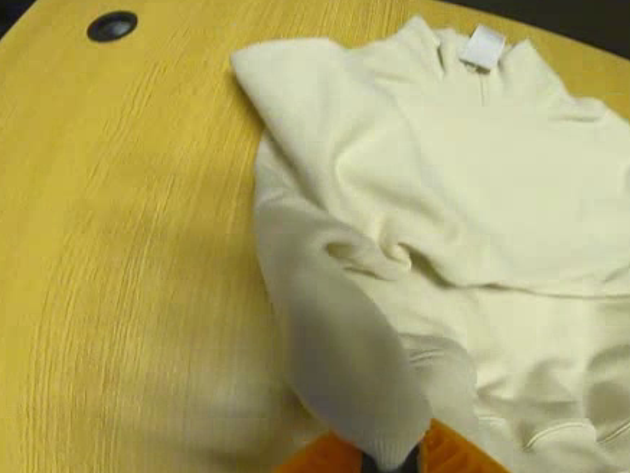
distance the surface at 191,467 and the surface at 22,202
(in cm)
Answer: My estimate is 21.5 centimetres.
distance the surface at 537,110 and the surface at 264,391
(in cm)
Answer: My estimate is 30.6 centimetres.
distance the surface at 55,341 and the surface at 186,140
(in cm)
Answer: My estimate is 16.8 centimetres.
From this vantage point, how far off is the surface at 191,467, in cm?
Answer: I'd say 21.3 centimetres.
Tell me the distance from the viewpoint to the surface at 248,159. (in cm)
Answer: Roughly 29.7 centimetres.
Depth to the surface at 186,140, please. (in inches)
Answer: Approximately 11.8 inches.
